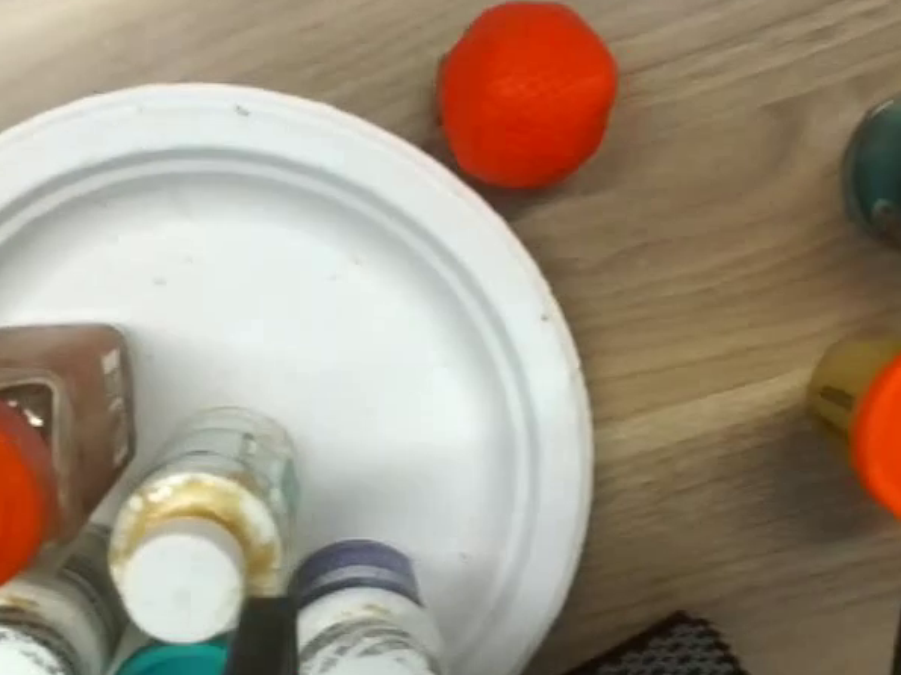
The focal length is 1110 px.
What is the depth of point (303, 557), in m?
0.344
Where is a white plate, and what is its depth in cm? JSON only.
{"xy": [385, 324], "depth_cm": 32.3}
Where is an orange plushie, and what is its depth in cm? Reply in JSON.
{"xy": [529, 96], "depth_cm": 26.6}
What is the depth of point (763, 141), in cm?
31.1
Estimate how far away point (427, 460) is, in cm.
33.6
